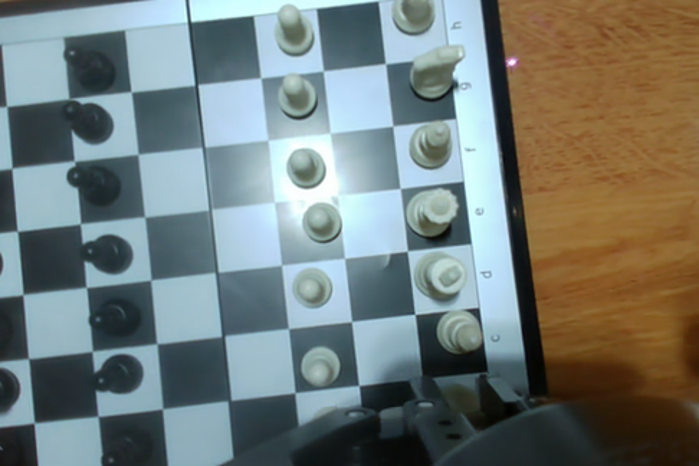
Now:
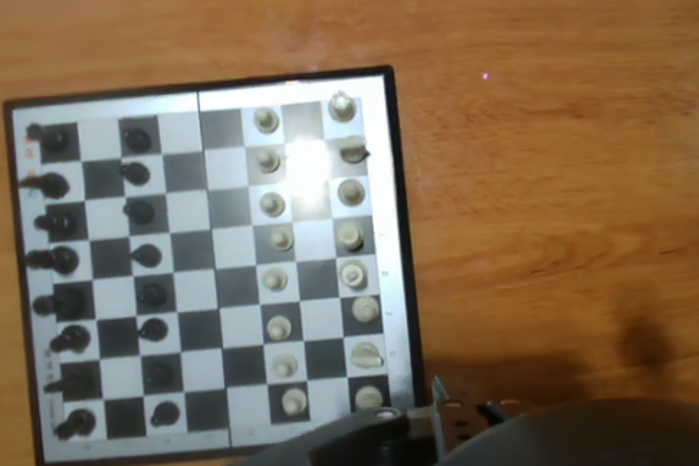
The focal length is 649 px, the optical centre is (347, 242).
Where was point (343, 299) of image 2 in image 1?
[420, 318]
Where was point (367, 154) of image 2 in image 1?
[454, 85]
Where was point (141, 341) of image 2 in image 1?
[100, 393]
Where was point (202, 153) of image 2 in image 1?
[194, 89]
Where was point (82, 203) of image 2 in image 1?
[8, 173]
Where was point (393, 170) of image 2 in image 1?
[494, 109]
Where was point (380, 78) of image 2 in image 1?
out of view
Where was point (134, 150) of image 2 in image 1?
[89, 87]
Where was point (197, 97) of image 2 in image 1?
[187, 0]
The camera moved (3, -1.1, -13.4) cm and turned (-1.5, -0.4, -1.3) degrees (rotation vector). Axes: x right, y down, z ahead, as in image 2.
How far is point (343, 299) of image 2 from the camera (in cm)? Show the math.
In image 1: (420, 318)
Lens distortion: small
With the camera's turn undone = (420, 318) rotated by (1.5, 0.4, 1.3) degrees = (423, 303)
Parallax in x = 423 - 343 = 80 px
Pixels from centre = 423 - 347 = 76 px
Depth = (focal length * move right - pixels from centre * move ahead) / parallax = (649 * 3 - 76 * (-13.4)) / 80 = (1947 - (-1018.4)) / 80 = 2965.4 / 80 = 37.1 cm
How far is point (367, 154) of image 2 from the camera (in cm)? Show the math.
In image 1: (454, 85)
Lens distortion: small
With the camera's turn undone = (454, 85) rotated by (1.5, 0.4, 1.3) degrees = (463, 69)
Parallax in x = 463 - 367 = 96 px
Pixels from centre = 463 - 347 = 116 px
Depth = (focal length * move right - pixels from centre * move ahead) / parallax = (649 * 3 - 116 * (-13.4)) / 96 = (1947 - (-1554.4)) / 96 = 3501.4 / 96 = 36.5 cm
